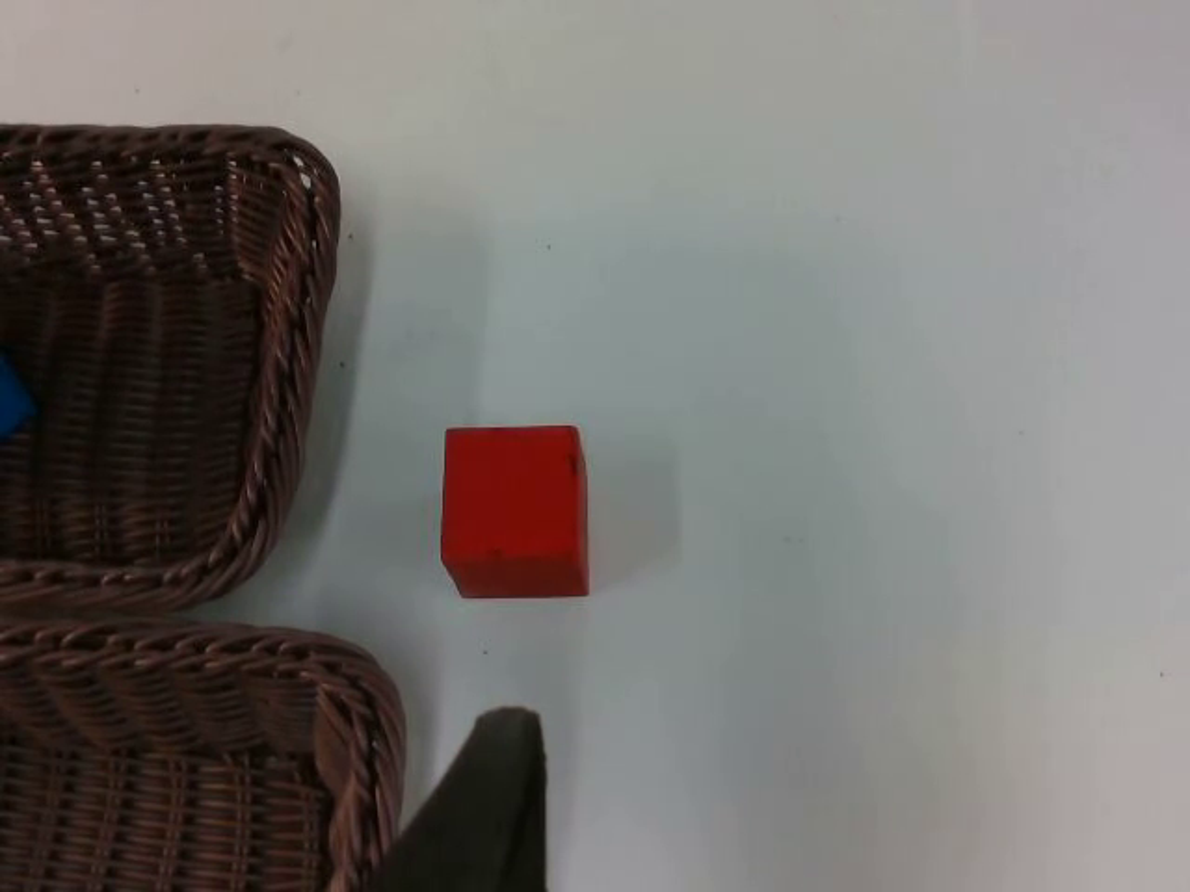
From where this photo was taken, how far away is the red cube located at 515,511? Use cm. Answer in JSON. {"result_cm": 39.0}
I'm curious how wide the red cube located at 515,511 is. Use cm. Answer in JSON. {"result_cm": 5.0}
